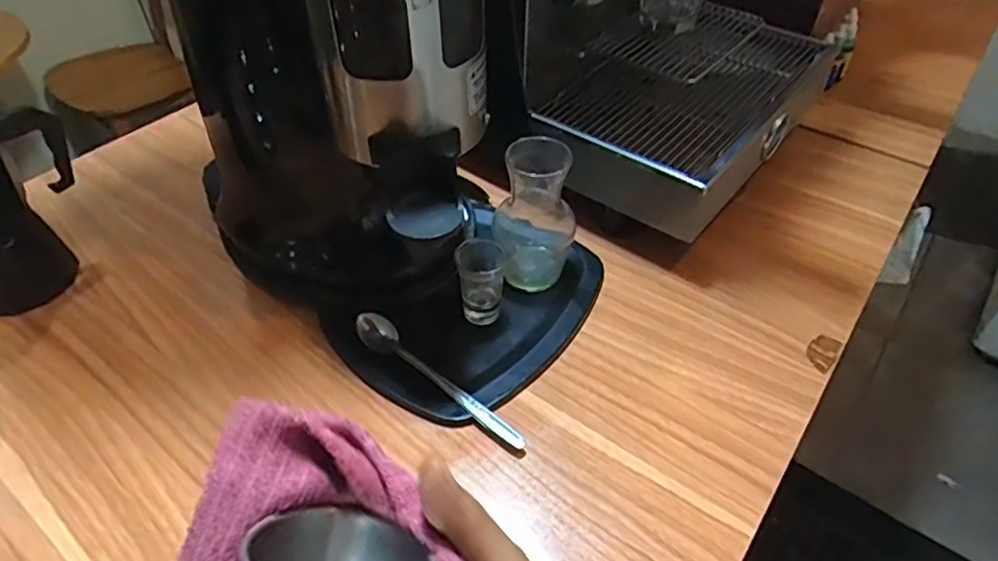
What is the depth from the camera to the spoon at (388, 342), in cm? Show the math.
Opposite edges: (356, 317), (526, 445)
Physical span across the view ≈ 17.4 cm
Span in pixels = √((526 - 356)² + (445 - 317)²) = 213 px
Focal length ≈ 630 px
Depth = focal length × physical span / span in pixels = 630 × 17.4 / 213 = 51.5 cm
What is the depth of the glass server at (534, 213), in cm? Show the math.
Opposite edges: (551, 137), (523, 291)
Physical span across the view ≈ 14.4 cm
Span in pixels = √((551 - 523)² + (291 - 137)²) = 157 px
Depth = focal length × physical span / span in pixels = 630 × 14.4 / 157 = 57.8 cm
